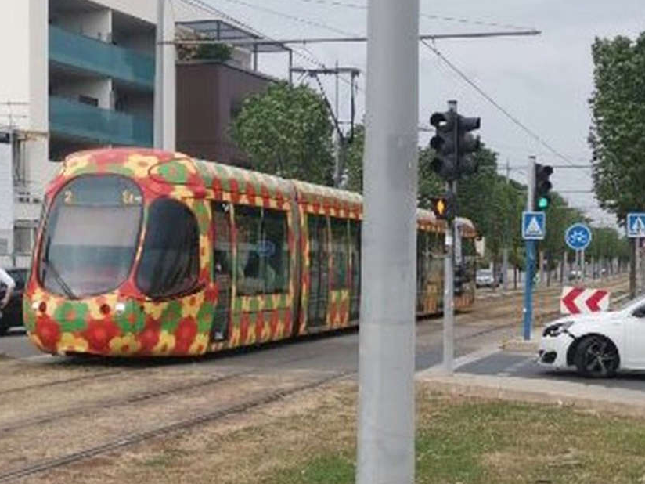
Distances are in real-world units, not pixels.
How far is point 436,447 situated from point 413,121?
4.17m

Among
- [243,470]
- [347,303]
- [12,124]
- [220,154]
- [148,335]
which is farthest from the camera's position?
[220,154]

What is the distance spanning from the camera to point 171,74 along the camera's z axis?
5314cm

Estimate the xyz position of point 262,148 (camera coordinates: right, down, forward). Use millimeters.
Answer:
(-2242, -3501, 46397)

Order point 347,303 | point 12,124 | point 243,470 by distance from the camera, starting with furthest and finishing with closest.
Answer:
point 12,124, point 347,303, point 243,470

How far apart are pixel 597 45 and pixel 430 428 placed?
87.8 ft

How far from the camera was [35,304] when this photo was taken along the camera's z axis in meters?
17.8

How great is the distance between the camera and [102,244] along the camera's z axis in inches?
702

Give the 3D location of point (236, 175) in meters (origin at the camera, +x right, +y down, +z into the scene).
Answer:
(-1.41, -1.08, 20.21)

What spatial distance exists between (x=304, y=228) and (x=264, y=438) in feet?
40.8

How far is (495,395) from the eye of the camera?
14.5m

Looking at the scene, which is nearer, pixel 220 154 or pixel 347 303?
pixel 347 303

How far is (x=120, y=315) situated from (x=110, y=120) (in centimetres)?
3329

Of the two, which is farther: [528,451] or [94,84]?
[94,84]

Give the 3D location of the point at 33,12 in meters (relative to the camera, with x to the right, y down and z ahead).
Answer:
(-10.30, -8.15, 44.03)

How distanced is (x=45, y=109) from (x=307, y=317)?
2405cm

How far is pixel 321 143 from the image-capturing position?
154ft

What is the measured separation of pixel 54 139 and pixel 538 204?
2720cm

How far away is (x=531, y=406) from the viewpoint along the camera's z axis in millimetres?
13481

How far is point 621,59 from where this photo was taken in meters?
34.4

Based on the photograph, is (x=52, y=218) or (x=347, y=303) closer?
(x=52, y=218)

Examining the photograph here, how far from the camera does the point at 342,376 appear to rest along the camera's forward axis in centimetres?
1709

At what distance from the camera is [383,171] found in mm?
6787
